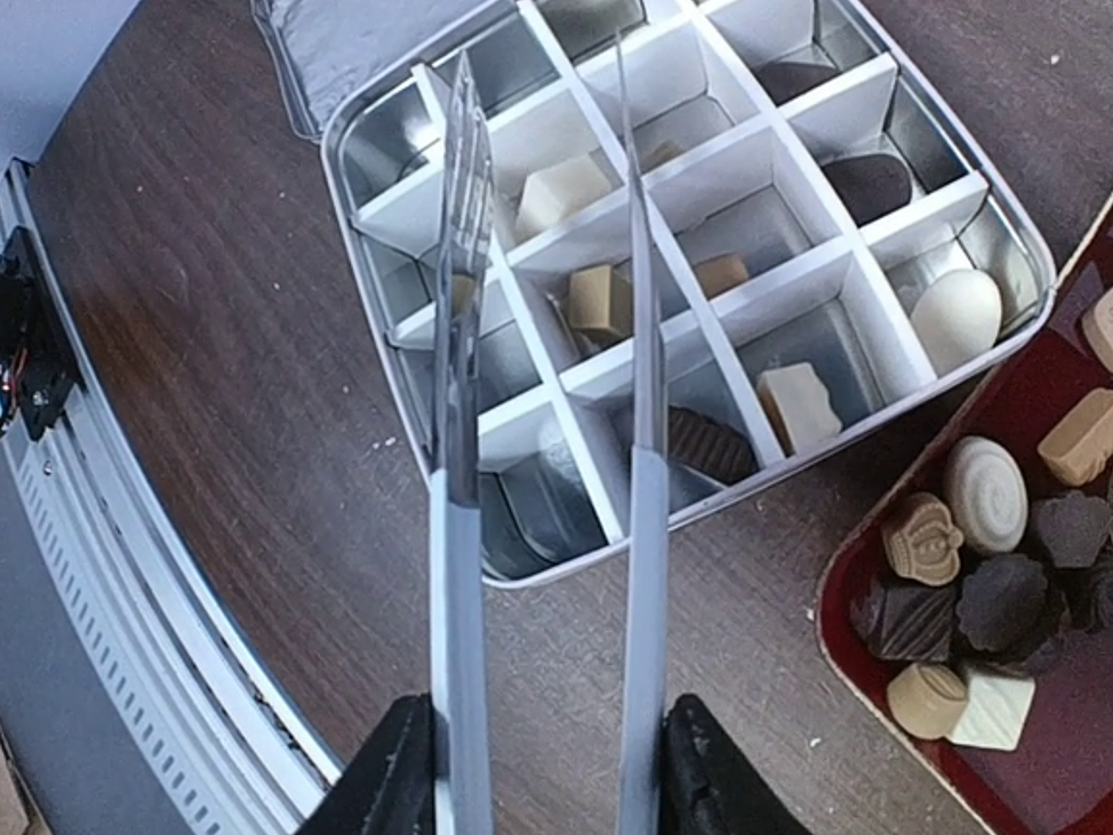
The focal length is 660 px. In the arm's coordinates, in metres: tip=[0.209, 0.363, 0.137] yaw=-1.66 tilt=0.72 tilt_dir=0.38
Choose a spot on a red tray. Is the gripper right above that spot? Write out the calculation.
Red tray: pixel (1027, 789)
Going straight down, the gripper lands at: (548, 725)
Offset right in the picture: about 0.123 m
Offset up in the picture: about -0.073 m
Picture right, in the arm's axes = (cos(yaw), sin(yaw)) = (cos(-1.66), sin(-1.66)) = (-0.089, -0.996)
Picture up, in the arm's axes = (-sin(yaw), cos(yaw)) = (0.996, -0.089)
Move = offset right * picture right + offset up * picture up = 0.123 * (-0.089, -0.996) + (-0.073) * (0.996, -0.089) = (-0.084, -0.116) m
Target = tip + move = (0.209, 0.363) + (-0.084, -0.116) = (0.125, 0.247) m
Length of the move = sqrt((-0.084)^2 + (-0.116)^2) = 0.143 m
Lined up (within 0.02 m)? 0.143 >= 0.02, so no
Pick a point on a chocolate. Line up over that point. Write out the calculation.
Chocolate: pixel (903, 619)
Going straight down, the gripper lands at: (548, 725)
Offset right in the picture: about 0.070 m
Offset up in the picture: about -0.003 m
Picture right, in the arm's axes = (cos(yaw), sin(yaw)) = (cos(-1.66), sin(-1.66)) = (-0.089, -0.996)
Picture up, in the arm's axes = (-sin(yaw), cos(yaw)) = (0.996, -0.089)
Move = offset right * picture right + offset up * picture up = 0.070 * (-0.089, -0.996) + (-0.003) * (0.996, -0.089) = (-0.009, -0.069) m
Target = tip + move = (0.209, 0.363) + (-0.009, -0.069) = (0.200, 0.294) m
Length of the move = sqrt((-0.009)^2 + (-0.069)^2) = 0.070 m
Lined up already (within 0.02 m)? 0.070 >= 0.02, so no
